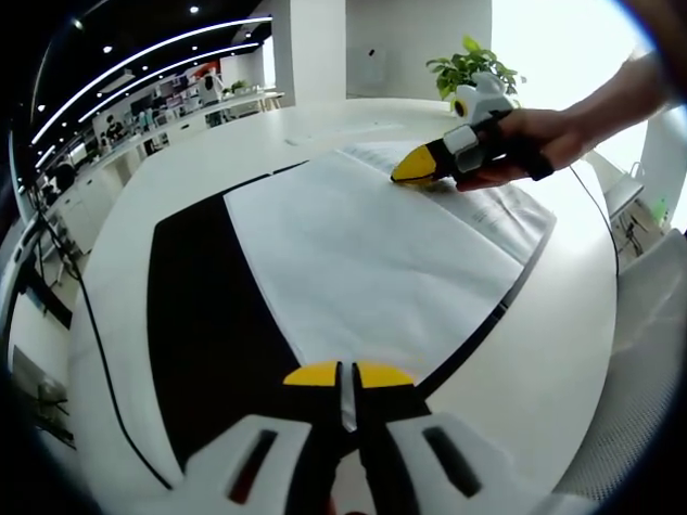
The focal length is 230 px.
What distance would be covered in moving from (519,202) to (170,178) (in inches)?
24.18

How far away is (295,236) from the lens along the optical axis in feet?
0.66

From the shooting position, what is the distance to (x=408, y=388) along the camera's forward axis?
7.9 cm

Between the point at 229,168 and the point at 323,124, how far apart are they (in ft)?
0.99

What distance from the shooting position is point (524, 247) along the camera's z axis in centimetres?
17.5

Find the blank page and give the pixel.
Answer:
[346,374]

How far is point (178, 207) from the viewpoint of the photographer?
0.26 metres

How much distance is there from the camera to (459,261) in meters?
0.17

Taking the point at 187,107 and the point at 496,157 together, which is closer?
the point at 496,157

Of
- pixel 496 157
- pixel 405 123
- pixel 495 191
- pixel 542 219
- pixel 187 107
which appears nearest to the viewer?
pixel 496 157

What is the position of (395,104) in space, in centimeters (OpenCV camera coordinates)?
(22.8, -68.0, 83.4)

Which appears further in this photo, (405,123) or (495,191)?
(405,123)

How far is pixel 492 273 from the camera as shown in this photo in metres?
0.16

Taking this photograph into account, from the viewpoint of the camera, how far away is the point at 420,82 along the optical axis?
2.07 meters

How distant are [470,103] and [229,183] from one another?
33.8 centimetres

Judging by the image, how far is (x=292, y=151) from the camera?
37.1cm

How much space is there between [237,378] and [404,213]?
0.653ft

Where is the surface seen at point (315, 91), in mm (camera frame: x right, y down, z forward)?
(-354, -2033, 2254)
